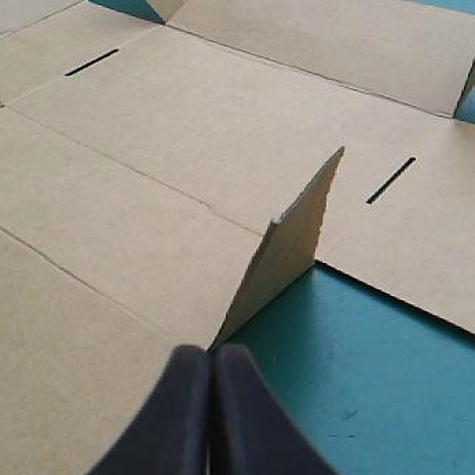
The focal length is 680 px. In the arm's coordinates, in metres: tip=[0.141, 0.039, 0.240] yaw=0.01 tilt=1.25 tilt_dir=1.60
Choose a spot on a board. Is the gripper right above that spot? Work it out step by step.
Board: pixel (175, 150)
Spot straight below the gripper: below the image
Offset right in the image ≈ -0.029 m
Offset up in the image ≈ 0.315 m
Image right, in the arm's axes = (cos(yaw), sin(yaw)) = (cos(0.01), sin(0.01)) = (1.000, 0.010)
Image up, in the arm's axes = (-sin(yaw), cos(yaw)) = (-0.010, 1.000)
Move = offset right * image right + offset up * image up = -0.029 * (1.000, 0.010) + 0.315 * (-0.010, 1.000) = (-0.032, 0.315) m
Target = tip + move = (0.141, 0.039) + (-0.032, 0.315) = (0.109, 0.354) m
Distance to move = sqrt((-0.032)^2 + 0.315^2) = 0.317 m
Lined up (within 0.02 m)? 0.317 >= 0.02, so no
